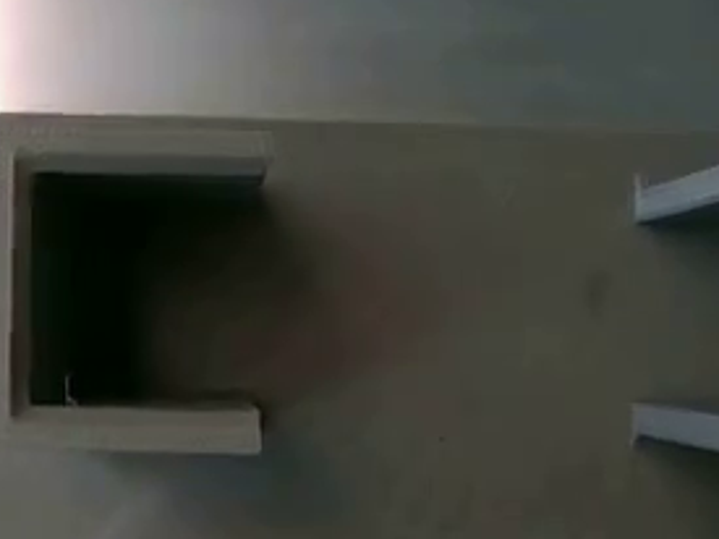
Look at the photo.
Q1. What distance separates the point at x=35, y=1 from the camera?
A: 6.5 inches B: 3.9 inches
A1. A

Q2. Camera distance of the point at x=330, y=111?
A: 6.7 inches B: 12.1 inches
A2. A

Q3. Length of the straight line joining the point at x=35, y=1 and the point at x=398, y=43?
A: 1.4 inches B: 2.3 inches C: 0.6 inches D: 0.9 inches
A3. B

